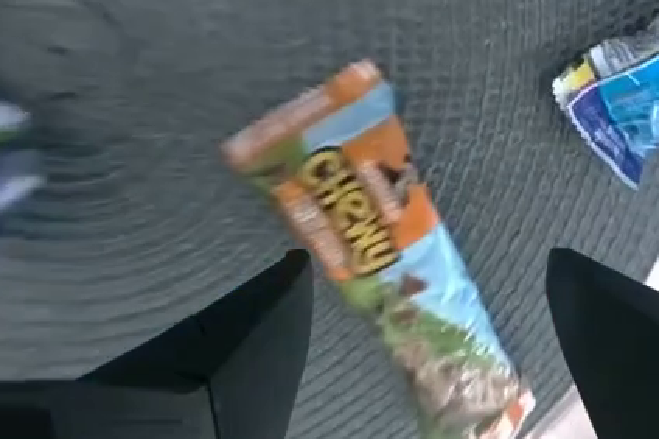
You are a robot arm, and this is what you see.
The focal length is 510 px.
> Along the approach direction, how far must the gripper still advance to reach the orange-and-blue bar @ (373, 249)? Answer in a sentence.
The orange-and-blue bar @ (373, 249) is 1.9 cm ahead.
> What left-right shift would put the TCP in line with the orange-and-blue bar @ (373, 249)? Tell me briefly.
Close to 1.6 cm to the left.
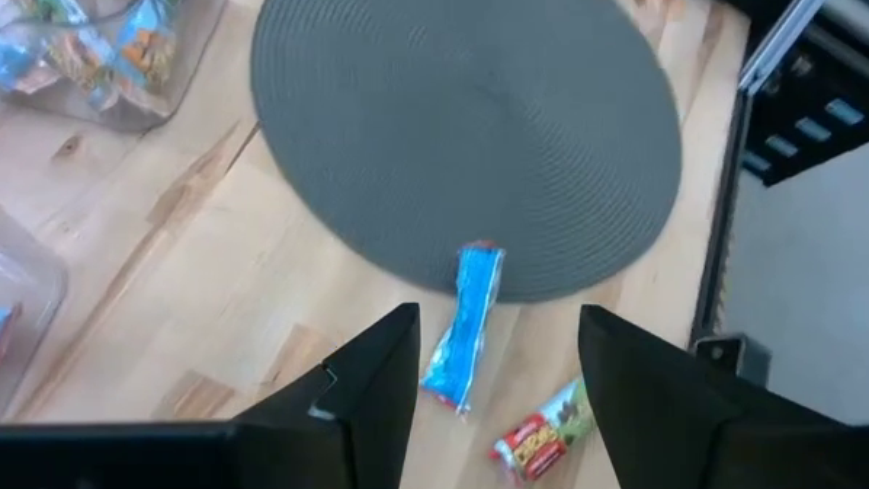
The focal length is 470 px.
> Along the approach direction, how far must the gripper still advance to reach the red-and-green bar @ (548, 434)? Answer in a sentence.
The red-and-green bar @ (548, 434) is 14.2 cm ahead.
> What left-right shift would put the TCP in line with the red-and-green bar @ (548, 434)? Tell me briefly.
Close to 4.7 cm to the right.
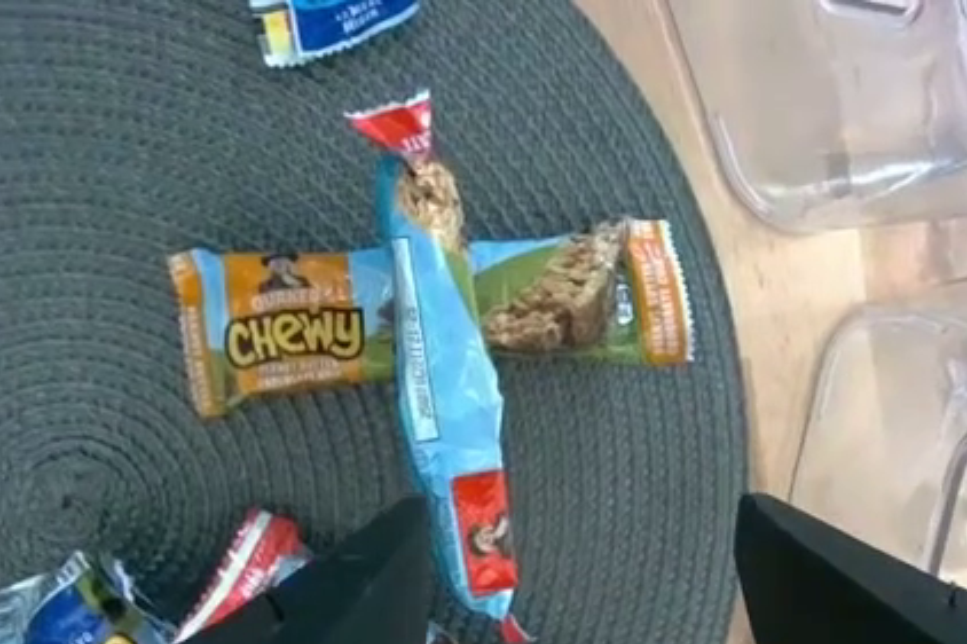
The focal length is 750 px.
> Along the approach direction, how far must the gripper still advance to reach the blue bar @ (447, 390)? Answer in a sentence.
The blue bar @ (447, 390) is 6.0 cm ahead.
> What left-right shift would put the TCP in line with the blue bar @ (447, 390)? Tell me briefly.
Close to 2.9 cm to the left.
